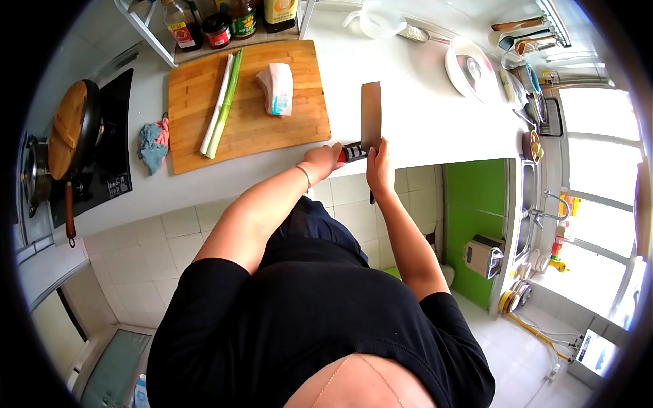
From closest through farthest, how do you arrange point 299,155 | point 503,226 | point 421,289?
point 421,289 → point 299,155 → point 503,226

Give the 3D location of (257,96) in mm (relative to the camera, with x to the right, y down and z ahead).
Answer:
(-193, -288, 453)

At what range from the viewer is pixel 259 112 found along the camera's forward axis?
1.525ft

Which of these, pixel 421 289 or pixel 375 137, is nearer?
pixel 421 289

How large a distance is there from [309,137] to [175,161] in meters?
0.367

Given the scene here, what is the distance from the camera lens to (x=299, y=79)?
1.559 feet

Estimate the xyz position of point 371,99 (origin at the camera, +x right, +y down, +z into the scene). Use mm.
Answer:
(85, -239, 407)

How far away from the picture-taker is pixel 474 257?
3.668 feet

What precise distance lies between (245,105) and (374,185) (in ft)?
1.246

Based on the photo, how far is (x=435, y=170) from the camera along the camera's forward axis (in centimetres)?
156.6

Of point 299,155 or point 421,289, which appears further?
point 299,155

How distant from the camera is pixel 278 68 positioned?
408 mm

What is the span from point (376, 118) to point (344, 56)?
287 mm

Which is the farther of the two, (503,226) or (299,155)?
(503,226)

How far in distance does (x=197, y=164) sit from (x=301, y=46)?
16.92 inches

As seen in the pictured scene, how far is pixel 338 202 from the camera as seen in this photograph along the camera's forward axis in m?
1.371

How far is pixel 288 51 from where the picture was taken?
1.474 feet

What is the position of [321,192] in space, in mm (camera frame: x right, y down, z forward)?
(-70, -104, 1335)

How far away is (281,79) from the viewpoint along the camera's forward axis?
41.2cm

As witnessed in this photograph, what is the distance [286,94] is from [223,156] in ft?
0.703

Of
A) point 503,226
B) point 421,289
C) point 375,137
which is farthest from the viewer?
point 503,226

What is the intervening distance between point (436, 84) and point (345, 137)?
443 mm

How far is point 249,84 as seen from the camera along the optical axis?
43.8 centimetres
